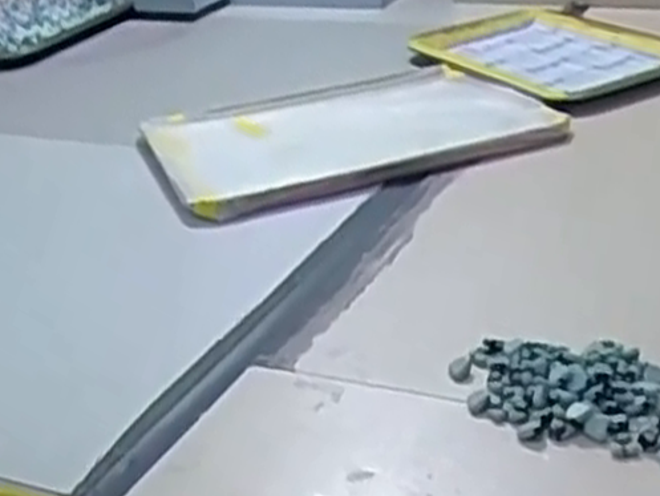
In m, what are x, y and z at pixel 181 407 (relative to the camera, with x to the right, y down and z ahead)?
(-0.076, 0.081, 0.541)

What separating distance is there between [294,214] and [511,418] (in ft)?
0.929

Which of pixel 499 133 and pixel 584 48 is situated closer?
pixel 499 133

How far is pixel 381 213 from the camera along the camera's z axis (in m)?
0.742

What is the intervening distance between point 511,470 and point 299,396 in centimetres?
12.4

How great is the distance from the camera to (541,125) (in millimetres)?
834

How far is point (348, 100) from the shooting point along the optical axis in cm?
93.4

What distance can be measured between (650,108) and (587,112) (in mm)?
72

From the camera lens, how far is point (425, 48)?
1104 mm

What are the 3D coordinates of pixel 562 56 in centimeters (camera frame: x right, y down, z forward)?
(22.7, -18.7, 103.1)

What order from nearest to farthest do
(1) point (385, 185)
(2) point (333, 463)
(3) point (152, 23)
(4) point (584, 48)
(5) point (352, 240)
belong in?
(2) point (333, 463) < (5) point (352, 240) < (1) point (385, 185) < (4) point (584, 48) < (3) point (152, 23)

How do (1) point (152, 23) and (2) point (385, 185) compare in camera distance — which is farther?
(1) point (152, 23)

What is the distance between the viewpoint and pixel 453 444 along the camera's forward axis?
494 millimetres

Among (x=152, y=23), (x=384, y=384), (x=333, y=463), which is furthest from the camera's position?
(x=152, y=23)

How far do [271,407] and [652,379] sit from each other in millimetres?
190

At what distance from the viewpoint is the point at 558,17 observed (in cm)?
112.8

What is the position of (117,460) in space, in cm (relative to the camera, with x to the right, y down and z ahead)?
(-10.2, 10.2, 50.8)

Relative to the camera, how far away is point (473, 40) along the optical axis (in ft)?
3.644

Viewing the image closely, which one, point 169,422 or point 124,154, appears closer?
point 169,422

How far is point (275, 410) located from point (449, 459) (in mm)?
98

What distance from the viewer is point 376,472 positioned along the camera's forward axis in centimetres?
48.2

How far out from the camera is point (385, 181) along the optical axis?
2.602 ft

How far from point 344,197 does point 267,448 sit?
12.23 inches
